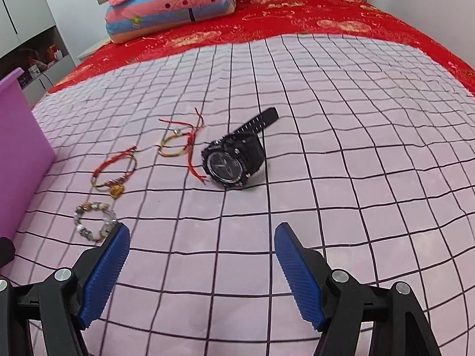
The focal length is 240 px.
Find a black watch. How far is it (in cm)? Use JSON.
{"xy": [231, 159], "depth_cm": 23.7}
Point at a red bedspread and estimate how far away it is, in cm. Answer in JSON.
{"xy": [281, 14], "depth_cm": 85.1}
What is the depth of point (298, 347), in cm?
13.0
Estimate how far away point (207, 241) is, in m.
0.21
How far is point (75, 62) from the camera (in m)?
2.08
